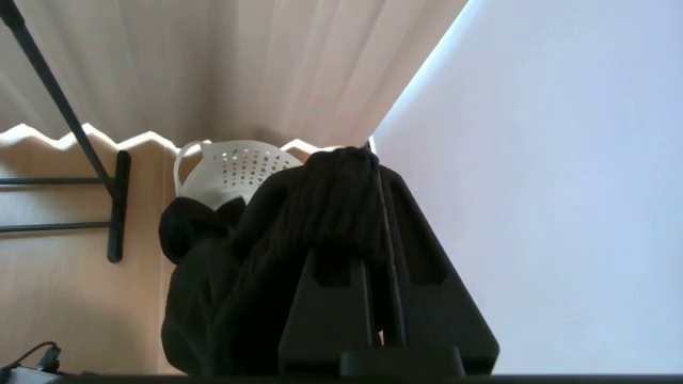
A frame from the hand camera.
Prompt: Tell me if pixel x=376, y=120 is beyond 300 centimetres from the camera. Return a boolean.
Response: false

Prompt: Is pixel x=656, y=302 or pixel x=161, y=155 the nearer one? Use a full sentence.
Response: Comparing pixel x=656, y=302 and pixel x=161, y=155, the smaller distance from the camera belongs to pixel x=656, y=302.

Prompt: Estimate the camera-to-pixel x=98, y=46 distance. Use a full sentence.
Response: In this image, the depth of pixel x=98, y=46 is roughly 91.0 centimetres.

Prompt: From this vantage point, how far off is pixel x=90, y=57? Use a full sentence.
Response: Looking through the camera, pixel x=90, y=57 is about 92.5 centimetres away.

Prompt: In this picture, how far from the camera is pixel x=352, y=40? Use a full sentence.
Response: The camera sees pixel x=352, y=40 at a depth of 98.0 centimetres.

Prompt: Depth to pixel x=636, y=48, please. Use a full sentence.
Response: The z-distance from the camera to pixel x=636, y=48 is 61.2 centimetres.

